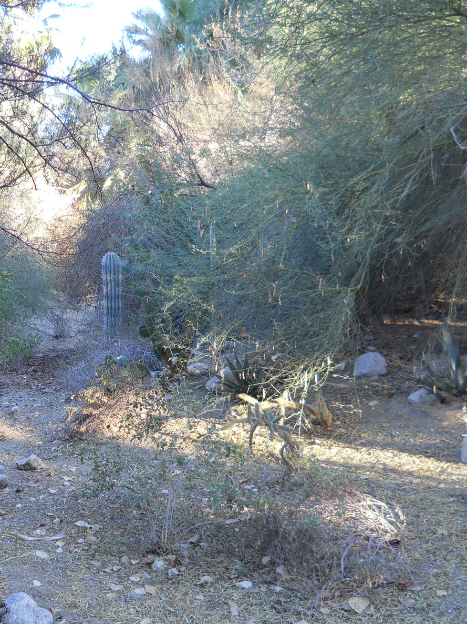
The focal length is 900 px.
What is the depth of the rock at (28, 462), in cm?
704.0
